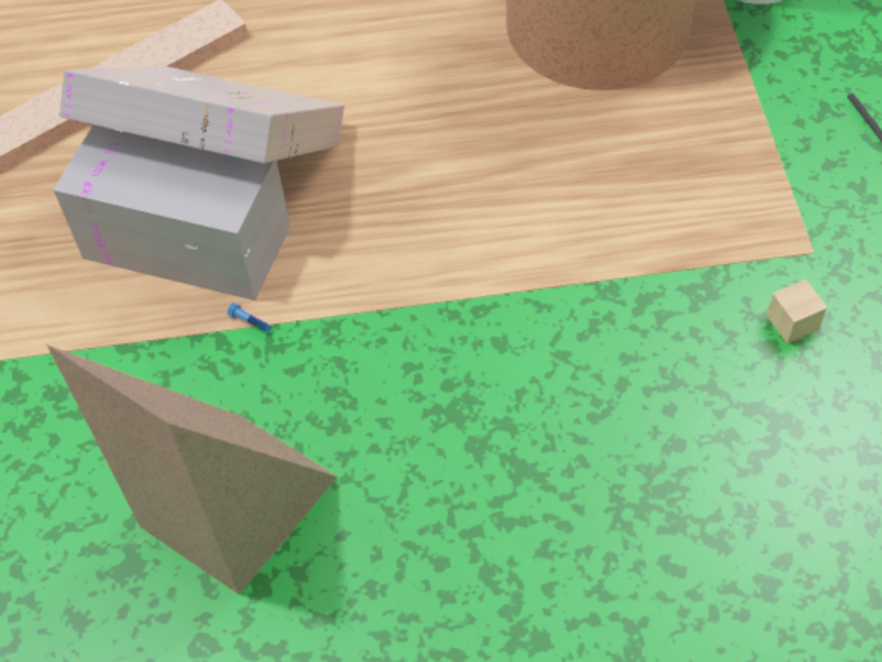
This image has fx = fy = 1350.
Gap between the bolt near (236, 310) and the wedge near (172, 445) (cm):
4.1 cm
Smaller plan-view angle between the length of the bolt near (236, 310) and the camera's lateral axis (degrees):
32 degrees
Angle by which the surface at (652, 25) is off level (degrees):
90 degrees
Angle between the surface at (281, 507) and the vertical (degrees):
0 degrees
